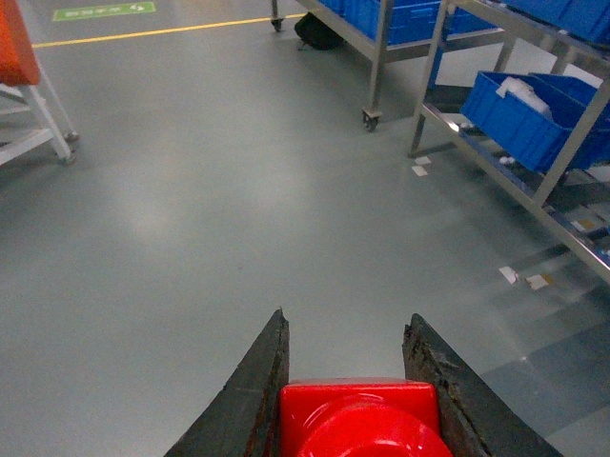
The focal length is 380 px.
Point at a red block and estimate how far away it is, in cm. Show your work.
Pixel: (369, 416)
Endpoints: (280, 417), (437, 417)
Size in the image = 437 - 280 = 157 px
Real size ~ 3.1 cm
Distance = focal length * real size / size in the image = 380 * 3.1 / 157 = 7.5 cm
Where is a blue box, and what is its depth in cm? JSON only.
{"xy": [530, 137], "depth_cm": 125.7}
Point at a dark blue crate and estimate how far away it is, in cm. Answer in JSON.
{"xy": [414, 18], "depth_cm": 161.3}
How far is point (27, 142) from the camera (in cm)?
153.2
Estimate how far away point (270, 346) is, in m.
0.079
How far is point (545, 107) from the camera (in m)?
1.238
